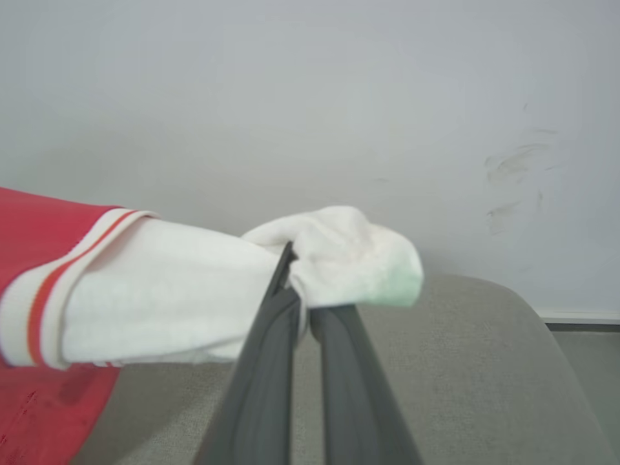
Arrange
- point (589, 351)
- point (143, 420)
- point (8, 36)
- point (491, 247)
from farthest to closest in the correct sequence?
point (589, 351), point (491, 247), point (8, 36), point (143, 420)

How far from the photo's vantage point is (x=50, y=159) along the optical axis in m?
0.488

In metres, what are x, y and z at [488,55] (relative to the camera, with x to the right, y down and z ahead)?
(0.217, -0.215, 0.375)

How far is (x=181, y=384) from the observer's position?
31.9 cm

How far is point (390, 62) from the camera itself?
0.386m

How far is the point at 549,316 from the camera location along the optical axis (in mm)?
702

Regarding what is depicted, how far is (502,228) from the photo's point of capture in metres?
0.549

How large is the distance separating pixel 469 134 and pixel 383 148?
0.120 meters

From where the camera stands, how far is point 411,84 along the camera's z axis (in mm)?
401

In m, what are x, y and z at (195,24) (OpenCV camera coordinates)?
(-0.136, -0.247, 0.364)

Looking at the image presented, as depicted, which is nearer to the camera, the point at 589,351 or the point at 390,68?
the point at 390,68

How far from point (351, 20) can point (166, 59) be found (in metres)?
0.234

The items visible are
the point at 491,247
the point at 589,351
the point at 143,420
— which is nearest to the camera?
the point at 143,420

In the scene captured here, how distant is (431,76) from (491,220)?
27.8 centimetres

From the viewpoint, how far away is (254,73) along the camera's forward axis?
15.68 inches

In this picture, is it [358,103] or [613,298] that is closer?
[358,103]

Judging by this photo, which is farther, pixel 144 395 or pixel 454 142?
pixel 454 142

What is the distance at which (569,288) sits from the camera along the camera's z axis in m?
0.649

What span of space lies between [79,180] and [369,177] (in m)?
0.480

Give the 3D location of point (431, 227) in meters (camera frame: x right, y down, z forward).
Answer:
(0.213, -0.009, 0.554)

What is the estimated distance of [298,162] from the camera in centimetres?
47.9

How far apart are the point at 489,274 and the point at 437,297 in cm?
27.3

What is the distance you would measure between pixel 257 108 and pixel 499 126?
334 millimetres
